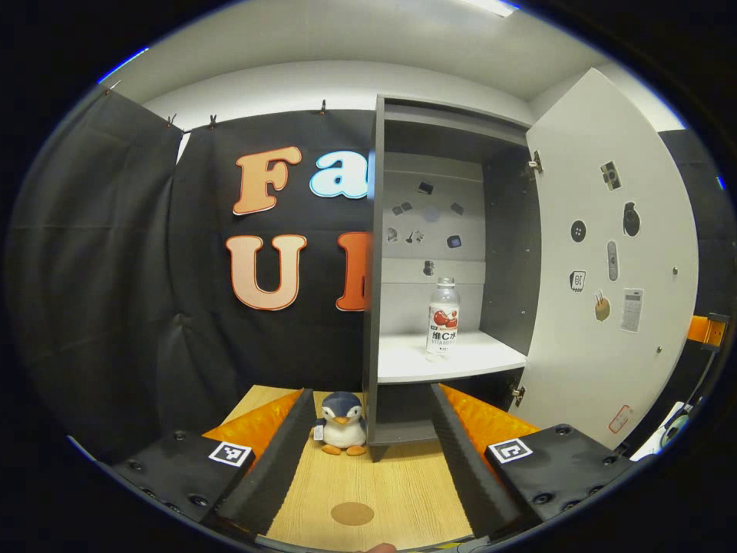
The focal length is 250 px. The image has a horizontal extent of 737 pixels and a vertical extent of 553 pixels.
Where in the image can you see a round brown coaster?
(351, 513)

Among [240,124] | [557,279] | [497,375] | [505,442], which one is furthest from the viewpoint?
[240,124]

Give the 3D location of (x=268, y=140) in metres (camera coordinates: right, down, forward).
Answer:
(-0.418, -0.638, 0.822)

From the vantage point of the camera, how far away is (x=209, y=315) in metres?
0.864

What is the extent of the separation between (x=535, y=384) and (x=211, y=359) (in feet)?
3.750

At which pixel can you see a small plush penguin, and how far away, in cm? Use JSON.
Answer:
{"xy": [339, 423], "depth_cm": 50.0}

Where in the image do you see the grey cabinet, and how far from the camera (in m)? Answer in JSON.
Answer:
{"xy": [373, 253], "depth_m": 0.399}

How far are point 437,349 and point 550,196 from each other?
1.472 ft

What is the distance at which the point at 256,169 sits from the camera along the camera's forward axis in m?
0.827

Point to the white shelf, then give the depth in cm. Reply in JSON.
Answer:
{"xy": [409, 364], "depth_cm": 47.6}

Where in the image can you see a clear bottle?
(443, 316)

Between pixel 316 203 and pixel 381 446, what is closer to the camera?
pixel 381 446

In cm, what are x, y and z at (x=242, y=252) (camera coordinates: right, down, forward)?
(-47.2, -10.4, 84.0)

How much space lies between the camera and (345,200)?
2.853ft

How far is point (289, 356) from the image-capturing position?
88.8 cm

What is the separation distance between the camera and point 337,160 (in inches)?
33.96

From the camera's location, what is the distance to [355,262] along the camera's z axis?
2.798 feet

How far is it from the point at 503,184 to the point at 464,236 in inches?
8.68

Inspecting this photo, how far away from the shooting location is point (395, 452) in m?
0.530

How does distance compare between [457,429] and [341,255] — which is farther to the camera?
[341,255]

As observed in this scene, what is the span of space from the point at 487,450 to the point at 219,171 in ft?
3.781

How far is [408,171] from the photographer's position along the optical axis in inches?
27.25
